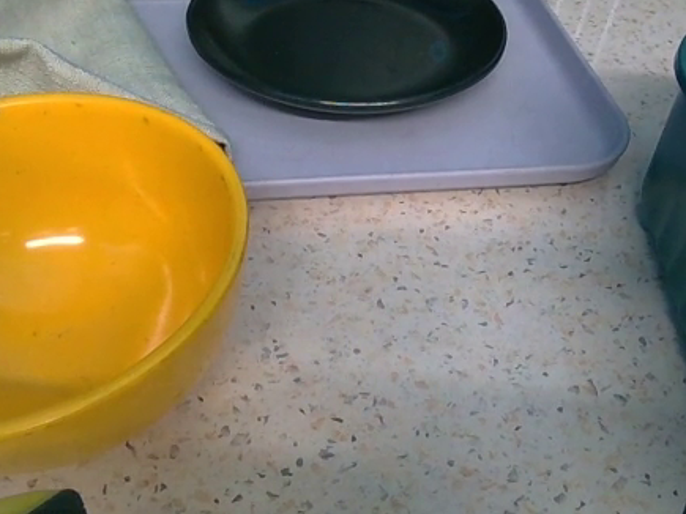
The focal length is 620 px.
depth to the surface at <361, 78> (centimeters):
28.2
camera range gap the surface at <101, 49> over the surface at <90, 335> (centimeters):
8.5
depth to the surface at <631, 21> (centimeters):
35.6
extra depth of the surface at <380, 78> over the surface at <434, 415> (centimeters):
10.2
